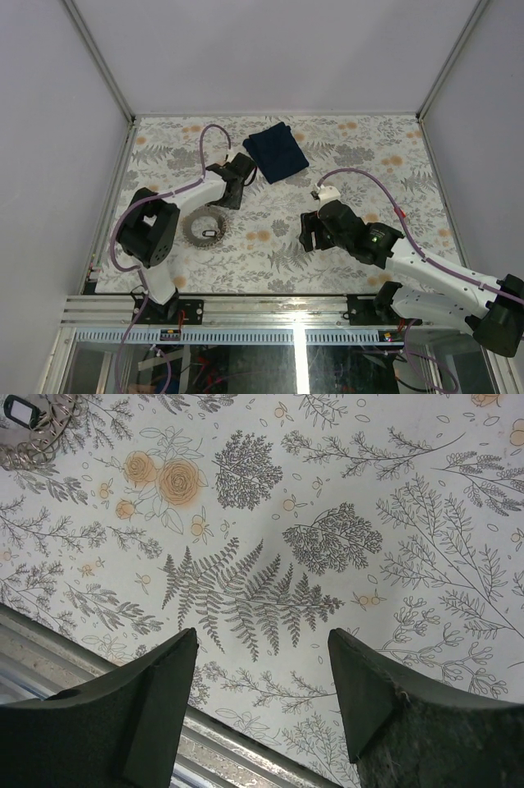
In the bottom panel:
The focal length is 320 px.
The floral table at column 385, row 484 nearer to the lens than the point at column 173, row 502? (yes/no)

yes

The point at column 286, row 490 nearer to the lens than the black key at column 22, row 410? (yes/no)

yes

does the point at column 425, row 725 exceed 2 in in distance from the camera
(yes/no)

yes

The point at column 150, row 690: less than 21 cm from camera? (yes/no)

yes

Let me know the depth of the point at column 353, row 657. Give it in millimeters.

110 mm

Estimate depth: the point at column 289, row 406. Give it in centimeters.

24.8 cm

